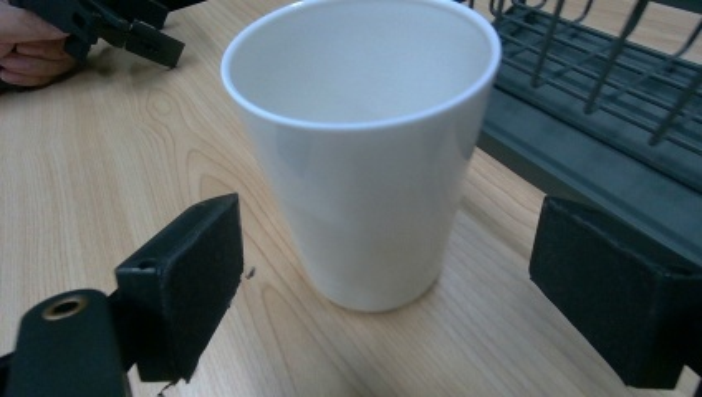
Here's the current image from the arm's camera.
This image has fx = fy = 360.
**Taking depth into account, what's the distance between the point at <351, 263> and the point at <386, 106>? [centimetres] Answer in JSON.**
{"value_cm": 6.4}

**Need the farther of the point at <186, 139> and the cup at <365, 149> from the camera. Answer in JSON.**
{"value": "point at <186, 139>"}

**Find out if the point at <278, 291> is farther than 22 centimetres from the camera
Answer in JSON.**
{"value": false}

**Check whether the distance from the camera to the rack at <596, 106> is below 11 centimetres. Answer in JSON.**
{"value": false}

**The point at <234, 235> — depth? [centimetres] Answer in JSON.**
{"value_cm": 8.7}

